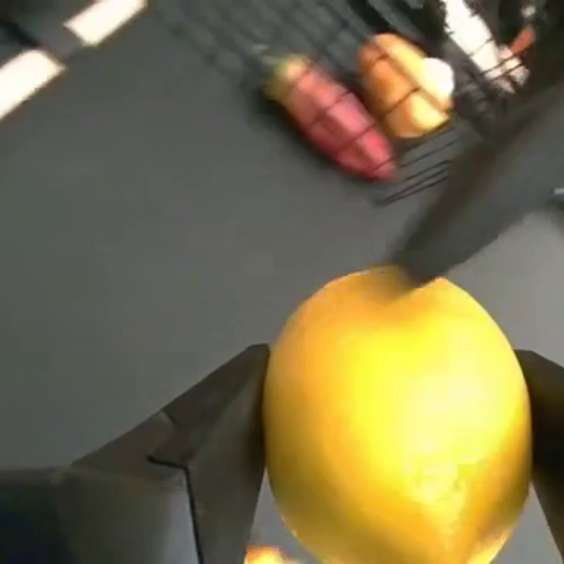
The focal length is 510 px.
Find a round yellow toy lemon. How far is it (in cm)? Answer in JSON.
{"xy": [398, 433], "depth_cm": 7.8}
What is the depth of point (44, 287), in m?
0.265
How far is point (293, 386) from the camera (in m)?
0.087
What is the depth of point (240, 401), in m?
0.085
